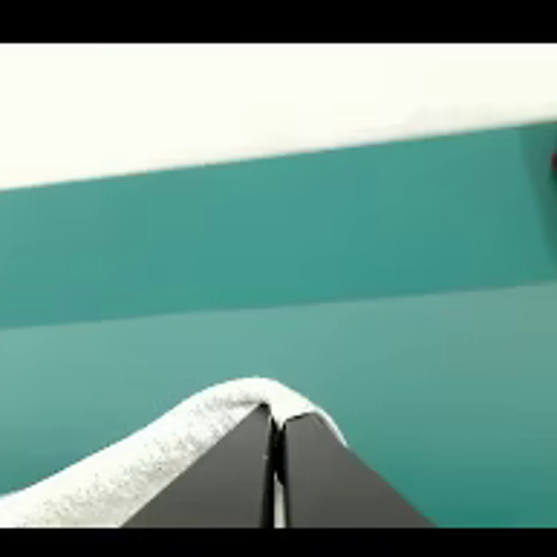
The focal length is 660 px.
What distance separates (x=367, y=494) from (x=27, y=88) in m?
0.76

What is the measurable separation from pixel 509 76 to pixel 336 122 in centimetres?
18.6

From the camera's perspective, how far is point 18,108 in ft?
2.55

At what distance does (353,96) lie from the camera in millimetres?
752

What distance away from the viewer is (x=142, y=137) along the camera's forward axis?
2.606 ft

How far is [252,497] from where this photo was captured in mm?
111

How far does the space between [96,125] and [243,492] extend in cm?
73.8

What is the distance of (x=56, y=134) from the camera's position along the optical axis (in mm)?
797

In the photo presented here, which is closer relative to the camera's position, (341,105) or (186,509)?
(186,509)

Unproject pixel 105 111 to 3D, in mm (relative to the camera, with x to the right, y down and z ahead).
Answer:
(-202, -195, 774)

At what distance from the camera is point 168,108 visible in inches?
30.27

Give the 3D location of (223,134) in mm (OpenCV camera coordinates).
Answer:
(-65, -169, 788)

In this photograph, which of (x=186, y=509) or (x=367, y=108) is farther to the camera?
(x=367, y=108)

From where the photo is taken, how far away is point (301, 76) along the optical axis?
73.9 centimetres

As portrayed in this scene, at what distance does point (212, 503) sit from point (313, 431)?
4.5 centimetres

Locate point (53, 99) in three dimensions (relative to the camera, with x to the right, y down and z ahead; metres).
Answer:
(-0.260, -0.207, 0.768)

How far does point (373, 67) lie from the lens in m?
0.73

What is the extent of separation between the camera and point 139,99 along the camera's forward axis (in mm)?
763

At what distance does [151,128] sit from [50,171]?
15.2cm

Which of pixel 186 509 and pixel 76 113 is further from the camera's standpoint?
pixel 76 113

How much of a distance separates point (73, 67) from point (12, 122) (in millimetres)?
112
